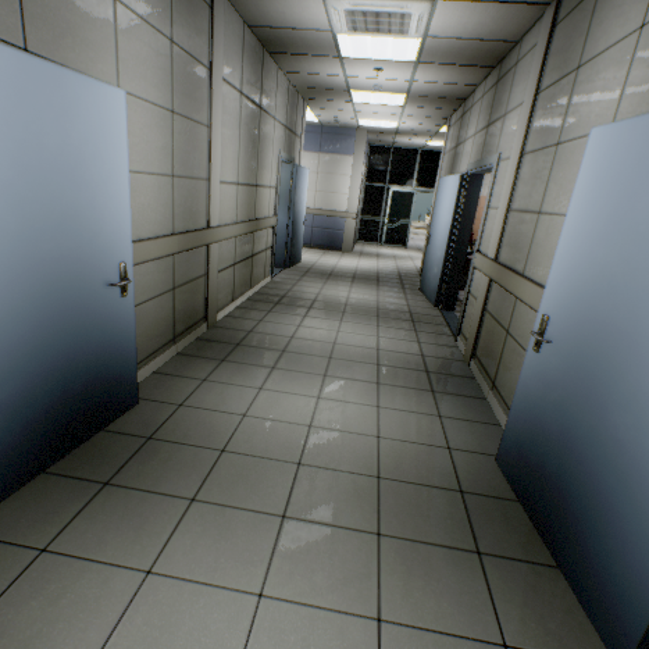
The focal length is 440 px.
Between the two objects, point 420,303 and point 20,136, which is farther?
point 420,303

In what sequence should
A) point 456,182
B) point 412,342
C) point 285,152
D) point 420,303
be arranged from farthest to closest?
point 285,152, point 420,303, point 456,182, point 412,342

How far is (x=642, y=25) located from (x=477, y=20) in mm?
2419

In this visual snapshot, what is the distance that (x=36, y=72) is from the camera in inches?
79.5

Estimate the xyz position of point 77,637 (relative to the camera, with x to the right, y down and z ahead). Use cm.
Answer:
(-91, 115, 151)

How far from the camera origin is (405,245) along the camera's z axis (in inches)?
648

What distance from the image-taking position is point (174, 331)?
13.9ft

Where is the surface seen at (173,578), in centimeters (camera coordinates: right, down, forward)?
(-66, 110, 181)

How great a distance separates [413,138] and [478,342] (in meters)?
10.3

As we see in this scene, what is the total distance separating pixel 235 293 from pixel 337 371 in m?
2.47

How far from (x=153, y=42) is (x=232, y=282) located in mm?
3050

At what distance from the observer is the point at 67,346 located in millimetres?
2393

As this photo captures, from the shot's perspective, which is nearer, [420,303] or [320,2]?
[320,2]

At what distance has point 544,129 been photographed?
12.7 feet

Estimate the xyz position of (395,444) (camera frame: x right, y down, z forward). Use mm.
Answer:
(496, 856, 3121)

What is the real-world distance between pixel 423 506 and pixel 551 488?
0.66m

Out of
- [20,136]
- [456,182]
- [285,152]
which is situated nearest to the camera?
[20,136]

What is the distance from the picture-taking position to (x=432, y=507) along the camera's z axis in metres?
2.49

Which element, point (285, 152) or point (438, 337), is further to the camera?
point (285, 152)

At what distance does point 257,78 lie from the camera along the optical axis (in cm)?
602

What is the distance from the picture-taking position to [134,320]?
118 inches

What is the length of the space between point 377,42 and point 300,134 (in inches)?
168

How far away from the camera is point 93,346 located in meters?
2.61
